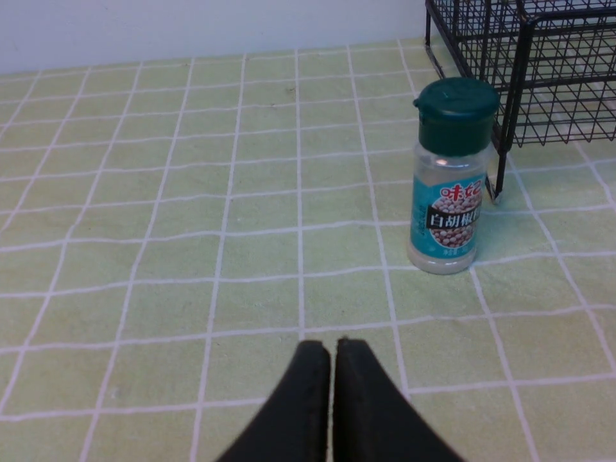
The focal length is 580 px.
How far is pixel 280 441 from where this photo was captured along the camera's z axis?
0.256ft

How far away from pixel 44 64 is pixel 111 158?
0.194 meters

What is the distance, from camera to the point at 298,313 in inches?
12.05

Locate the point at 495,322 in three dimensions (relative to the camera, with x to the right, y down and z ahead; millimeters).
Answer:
(95, 46, 291)

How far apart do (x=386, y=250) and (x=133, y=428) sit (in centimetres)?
16.5

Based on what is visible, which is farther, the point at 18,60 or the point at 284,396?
the point at 18,60

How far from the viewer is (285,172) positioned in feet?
1.328

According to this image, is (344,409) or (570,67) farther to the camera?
(570,67)

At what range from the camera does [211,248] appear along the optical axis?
1.151 ft

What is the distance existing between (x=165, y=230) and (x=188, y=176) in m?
0.059

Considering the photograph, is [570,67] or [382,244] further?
[570,67]

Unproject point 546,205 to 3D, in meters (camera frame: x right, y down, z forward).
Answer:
(0.147, -0.016, 0.357)

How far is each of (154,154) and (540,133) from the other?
0.929 ft

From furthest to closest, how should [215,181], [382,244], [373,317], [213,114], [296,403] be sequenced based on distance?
1. [213,114]
2. [215,181]
3. [382,244]
4. [373,317]
5. [296,403]

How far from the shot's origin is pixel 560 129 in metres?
0.418

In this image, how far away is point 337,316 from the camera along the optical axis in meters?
0.302

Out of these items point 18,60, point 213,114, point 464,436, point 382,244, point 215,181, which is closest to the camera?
point 464,436

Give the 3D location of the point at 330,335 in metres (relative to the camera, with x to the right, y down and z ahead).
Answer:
(0.011, 0.053, 0.294)

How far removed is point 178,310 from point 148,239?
67 mm

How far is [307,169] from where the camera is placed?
40.6cm

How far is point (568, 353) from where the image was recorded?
274 millimetres

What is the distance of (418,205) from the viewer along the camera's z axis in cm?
30.2

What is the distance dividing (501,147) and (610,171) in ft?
0.308
